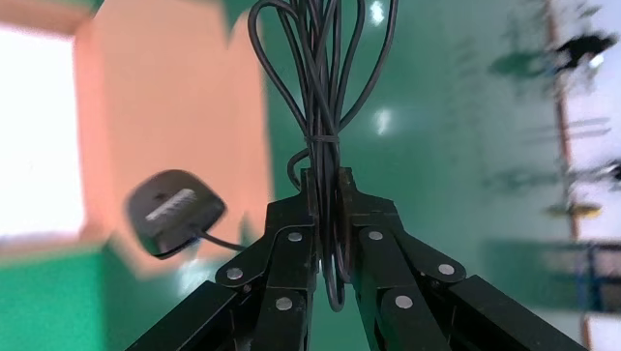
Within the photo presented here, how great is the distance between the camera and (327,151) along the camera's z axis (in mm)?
144

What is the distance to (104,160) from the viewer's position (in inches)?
16.21

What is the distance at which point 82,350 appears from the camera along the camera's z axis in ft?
1.43

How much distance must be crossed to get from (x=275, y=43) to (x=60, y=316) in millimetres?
442

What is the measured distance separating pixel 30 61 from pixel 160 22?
0.14m

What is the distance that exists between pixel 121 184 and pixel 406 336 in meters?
0.39

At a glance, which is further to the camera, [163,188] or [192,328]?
[163,188]

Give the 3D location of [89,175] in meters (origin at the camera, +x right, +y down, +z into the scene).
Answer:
(-0.229, 0.000, 0.429)

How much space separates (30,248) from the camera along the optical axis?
15.81 inches

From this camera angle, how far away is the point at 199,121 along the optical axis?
49.3cm

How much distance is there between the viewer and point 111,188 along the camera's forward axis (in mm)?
408

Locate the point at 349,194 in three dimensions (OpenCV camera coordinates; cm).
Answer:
(1.2, 0.6, 13.6)

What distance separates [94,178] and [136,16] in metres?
0.18

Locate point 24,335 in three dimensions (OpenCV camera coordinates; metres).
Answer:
(-0.277, 0.155, 0.397)

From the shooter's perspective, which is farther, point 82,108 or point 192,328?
point 82,108

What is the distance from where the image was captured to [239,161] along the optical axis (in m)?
0.53

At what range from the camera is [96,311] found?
0.45 meters

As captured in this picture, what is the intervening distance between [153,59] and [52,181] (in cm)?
16.4

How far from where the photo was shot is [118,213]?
41.6cm

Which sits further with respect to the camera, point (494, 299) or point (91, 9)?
point (91, 9)

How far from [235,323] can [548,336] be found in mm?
65
